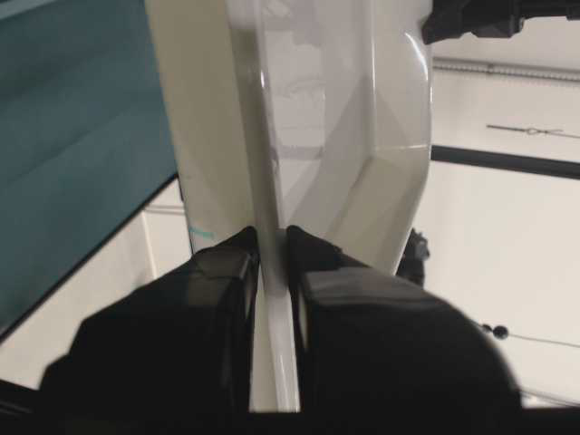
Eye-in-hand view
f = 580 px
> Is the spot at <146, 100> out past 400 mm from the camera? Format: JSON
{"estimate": true}
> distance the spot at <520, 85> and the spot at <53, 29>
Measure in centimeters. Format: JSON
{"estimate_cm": 95.3}
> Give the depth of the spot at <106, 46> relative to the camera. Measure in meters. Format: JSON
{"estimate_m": 0.630}
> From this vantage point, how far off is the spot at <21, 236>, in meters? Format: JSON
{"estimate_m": 0.550}
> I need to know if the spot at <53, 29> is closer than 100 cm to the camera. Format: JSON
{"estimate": true}
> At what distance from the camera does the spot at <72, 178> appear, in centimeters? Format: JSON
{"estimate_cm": 61.0}
